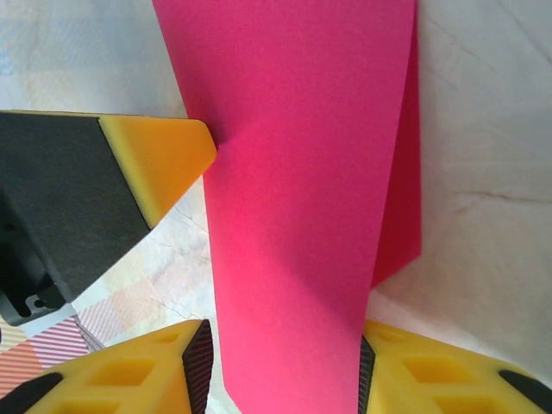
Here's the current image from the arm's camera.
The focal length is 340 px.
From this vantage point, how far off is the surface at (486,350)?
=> 3.5 inches
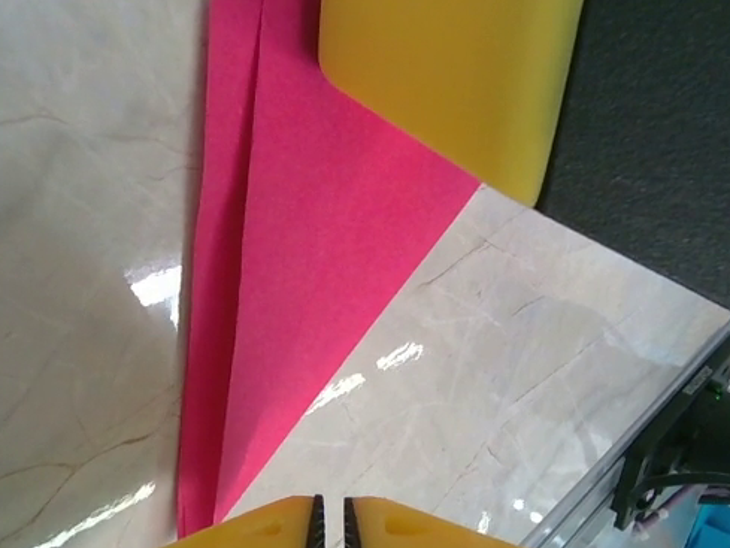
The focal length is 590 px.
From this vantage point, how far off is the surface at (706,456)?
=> 15.6 inches
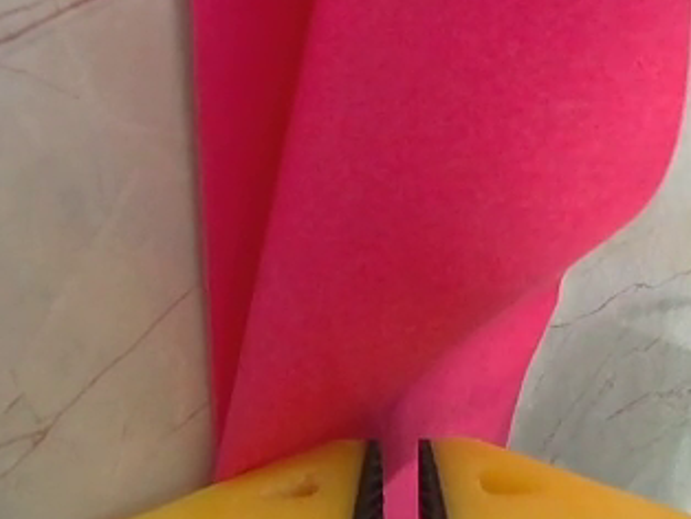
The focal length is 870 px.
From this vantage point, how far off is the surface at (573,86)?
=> 3.2 inches
